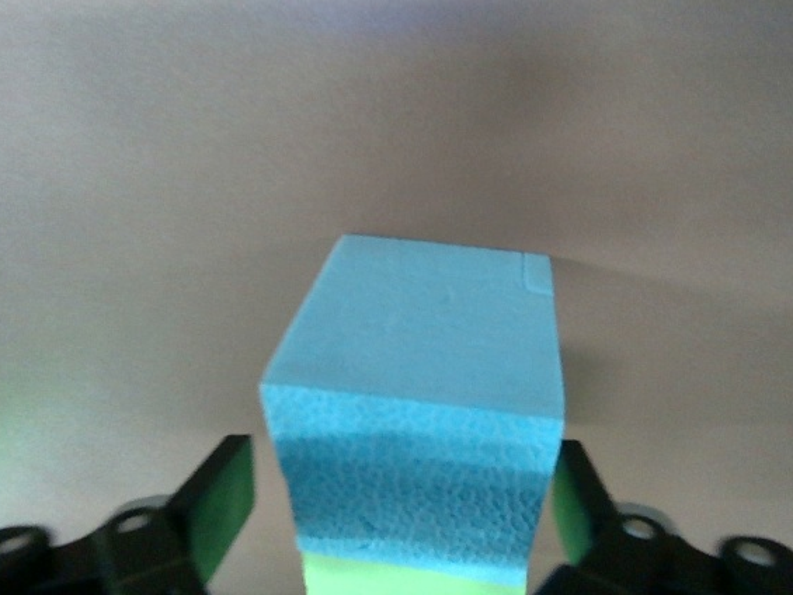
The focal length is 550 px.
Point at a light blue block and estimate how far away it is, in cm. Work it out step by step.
Location: (420, 343)
Opposite edges: (264, 415), (563, 415)
Span in pixels = 563 - 264 = 299 px
Actual span: about 5.8 cm
Depth = focal length * actual span / span in pixels = 550 * 5.8 / 299 = 10.7 cm
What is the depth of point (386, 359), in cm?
10.9
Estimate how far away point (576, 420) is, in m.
0.177
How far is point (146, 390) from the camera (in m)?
0.199
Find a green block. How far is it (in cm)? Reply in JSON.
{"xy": [406, 574], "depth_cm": 13.2}
